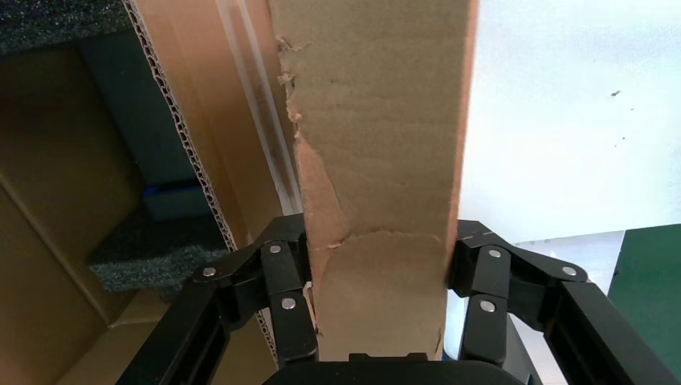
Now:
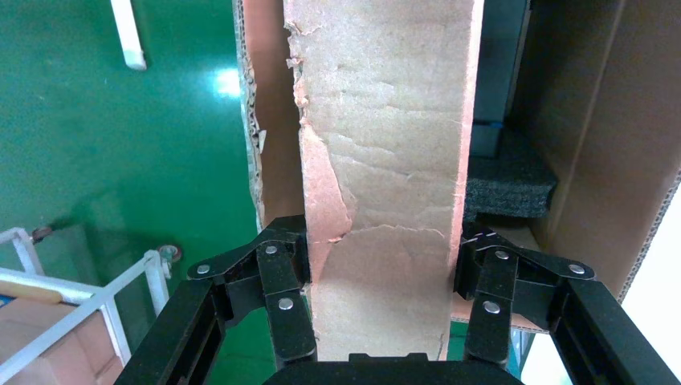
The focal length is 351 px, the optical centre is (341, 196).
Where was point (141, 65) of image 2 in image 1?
out of view
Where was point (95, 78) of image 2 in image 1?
out of view
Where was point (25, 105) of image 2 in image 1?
out of view
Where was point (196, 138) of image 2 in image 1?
hidden
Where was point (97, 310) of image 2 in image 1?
out of view
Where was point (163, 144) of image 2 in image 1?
hidden
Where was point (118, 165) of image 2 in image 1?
out of view
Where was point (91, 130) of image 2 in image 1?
out of view
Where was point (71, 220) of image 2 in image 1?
out of view
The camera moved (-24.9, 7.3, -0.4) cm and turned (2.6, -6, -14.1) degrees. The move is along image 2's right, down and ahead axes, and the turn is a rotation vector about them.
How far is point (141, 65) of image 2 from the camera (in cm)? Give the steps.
Same point in image 1: out of view, so can't triangulate
Depth ≈ 125.4 cm
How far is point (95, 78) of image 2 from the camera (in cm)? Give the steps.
Same point in image 1: out of view, so can't triangulate
Depth ≈ 133.5 cm
